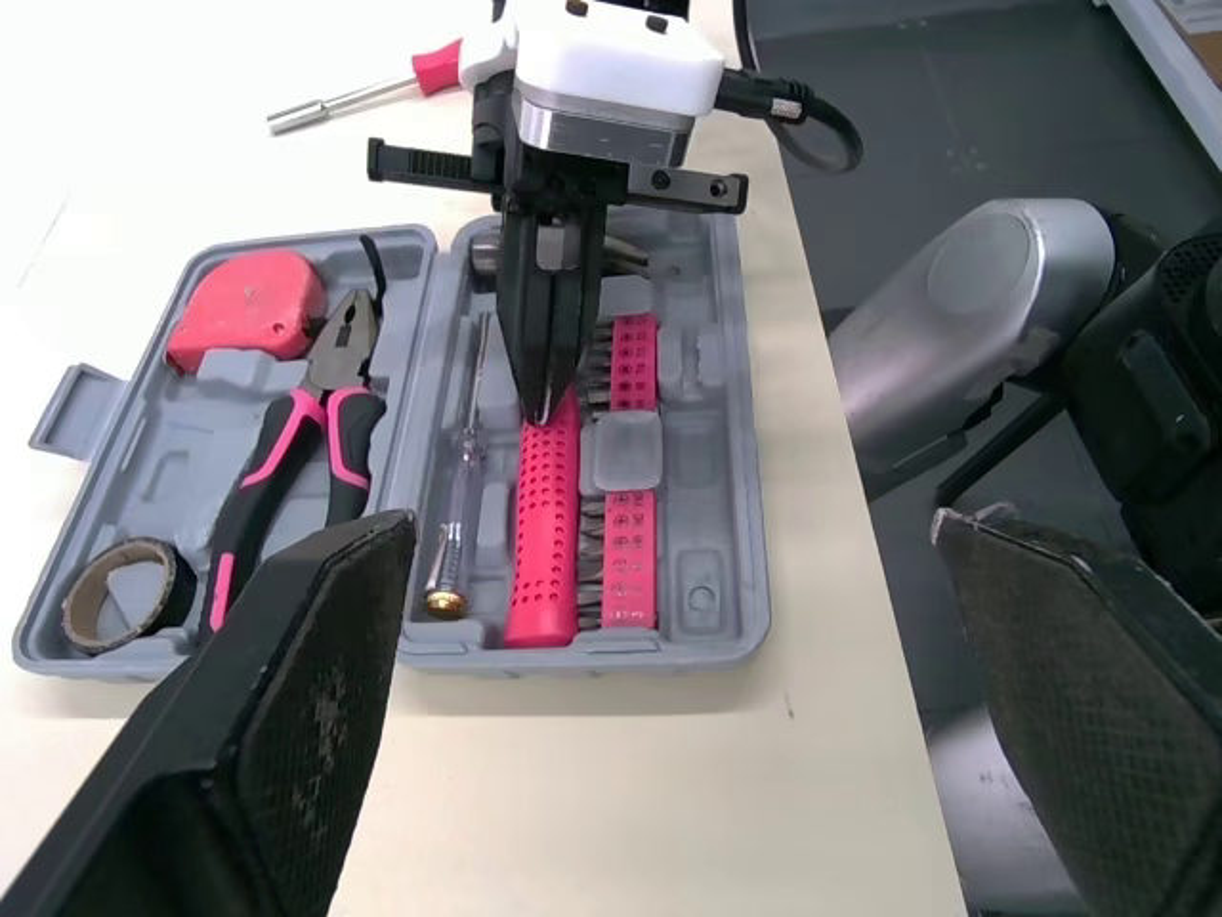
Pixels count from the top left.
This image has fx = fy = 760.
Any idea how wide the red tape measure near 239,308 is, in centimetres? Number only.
6.2

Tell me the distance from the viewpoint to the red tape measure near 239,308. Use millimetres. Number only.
314

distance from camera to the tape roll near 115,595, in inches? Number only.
10.0

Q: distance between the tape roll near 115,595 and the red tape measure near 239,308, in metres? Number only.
0.126

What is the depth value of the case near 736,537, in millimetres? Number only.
232

